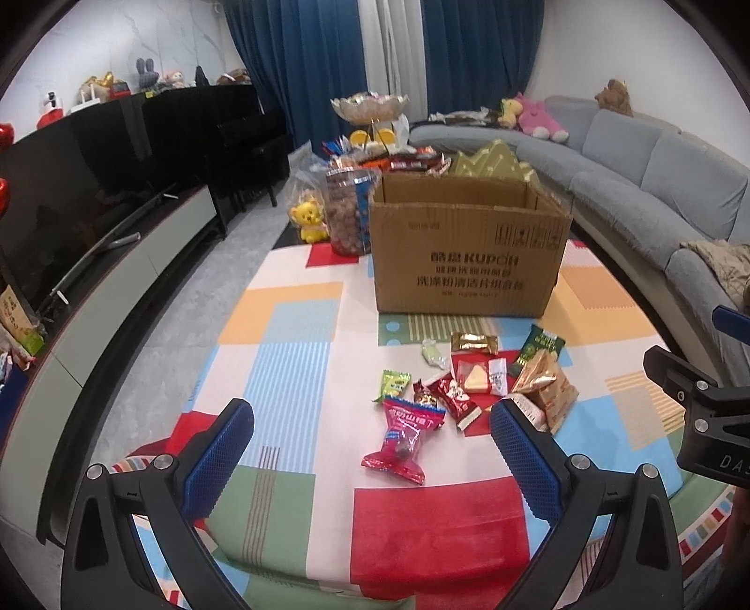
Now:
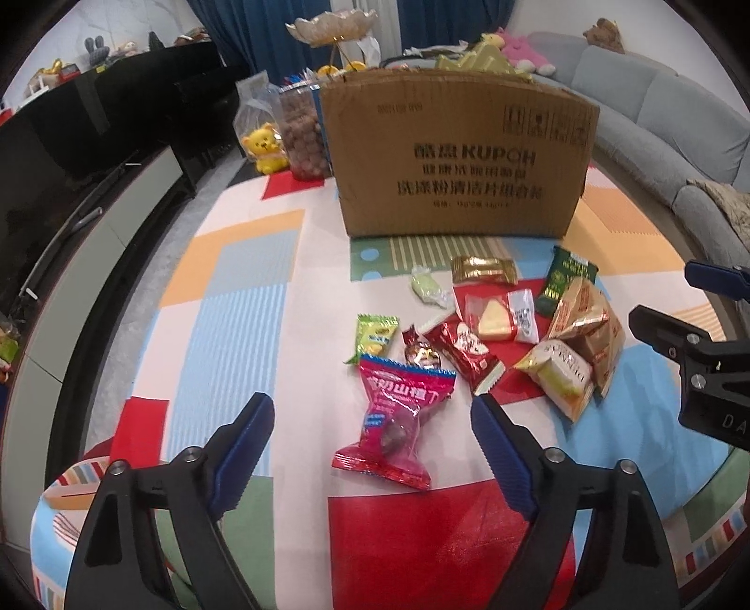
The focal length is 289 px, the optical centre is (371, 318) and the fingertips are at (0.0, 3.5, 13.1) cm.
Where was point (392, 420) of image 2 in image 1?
[403, 436]
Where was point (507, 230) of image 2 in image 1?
[496, 312]
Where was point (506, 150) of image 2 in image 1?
[496, 257]
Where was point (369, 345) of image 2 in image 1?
[390, 390]
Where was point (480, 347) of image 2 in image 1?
[464, 396]
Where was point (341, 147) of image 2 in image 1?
[380, 249]
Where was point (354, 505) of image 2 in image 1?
[373, 494]
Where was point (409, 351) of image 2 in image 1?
[417, 396]
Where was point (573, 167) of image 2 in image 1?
[548, 266]
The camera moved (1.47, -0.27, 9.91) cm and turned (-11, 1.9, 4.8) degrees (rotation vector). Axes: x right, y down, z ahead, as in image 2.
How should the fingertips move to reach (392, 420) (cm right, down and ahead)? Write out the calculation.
In image 1: (403, 436)
Lens distortion: too large to triangulate
Depth by eye: about 14.6 cm
Right of the camera: about 1.1 cm
Down from the camera: about 5.4 cm
From the fingertips = (right, down, depth) - fingertips = (1.1, 5.4, 14.6) - (0.0, 3.5, 13.1) = (1.1, 1.9, 1.5) cm
Between the fingers? no
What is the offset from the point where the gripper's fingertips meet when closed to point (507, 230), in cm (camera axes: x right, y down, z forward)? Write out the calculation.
In image 1: (496, 312)
Lens distortion: too large to triangulate
Depth by eye: about 25.0 cm
Right of the camera: about 13.3 cm
Down from the camera: about -8.7 cm
From the fingertips = (right, down, depth) - fingertips = (13.3, -8.7, 25.0) - (0.0, 3.5, 13.1) = (13.3, -12.2, 11.9) cm
Between the fingers? no
